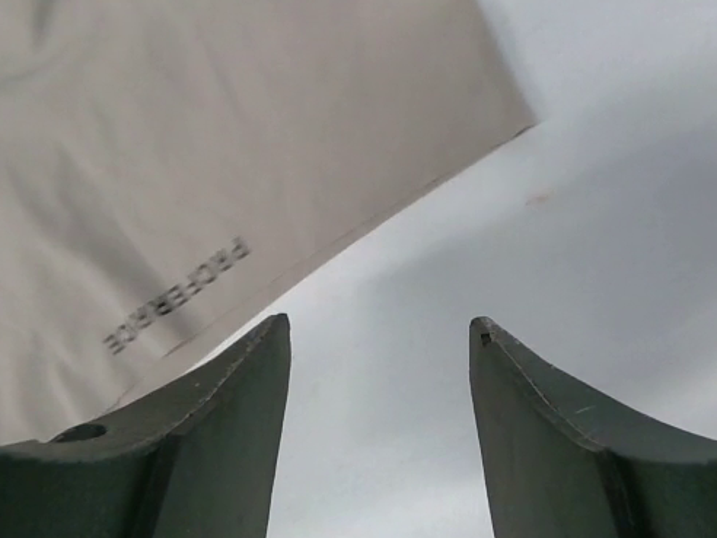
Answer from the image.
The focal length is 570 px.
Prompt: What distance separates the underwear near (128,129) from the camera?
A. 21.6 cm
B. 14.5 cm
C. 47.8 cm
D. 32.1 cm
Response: A

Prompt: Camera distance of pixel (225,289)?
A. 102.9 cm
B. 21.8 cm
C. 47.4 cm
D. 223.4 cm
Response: B

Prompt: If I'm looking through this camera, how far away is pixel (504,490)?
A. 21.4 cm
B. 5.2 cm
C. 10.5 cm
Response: C

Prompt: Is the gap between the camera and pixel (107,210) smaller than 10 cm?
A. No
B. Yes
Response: A

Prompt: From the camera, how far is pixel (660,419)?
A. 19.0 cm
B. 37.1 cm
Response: A

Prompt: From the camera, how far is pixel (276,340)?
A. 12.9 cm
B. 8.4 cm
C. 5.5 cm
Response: A

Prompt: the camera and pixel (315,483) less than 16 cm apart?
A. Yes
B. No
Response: B

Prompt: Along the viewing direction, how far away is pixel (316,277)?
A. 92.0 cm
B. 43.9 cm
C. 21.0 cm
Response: C

